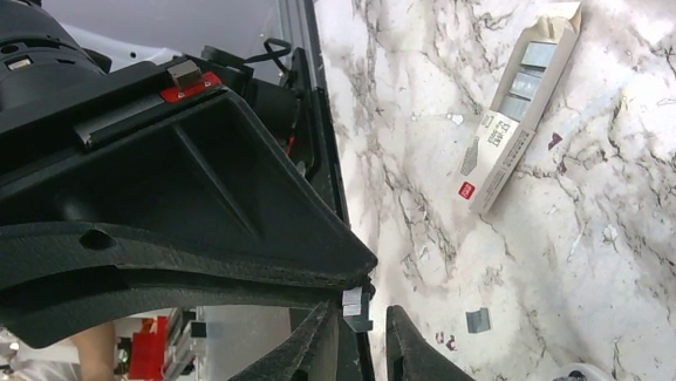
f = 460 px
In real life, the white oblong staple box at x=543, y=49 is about 4.7 inches long.
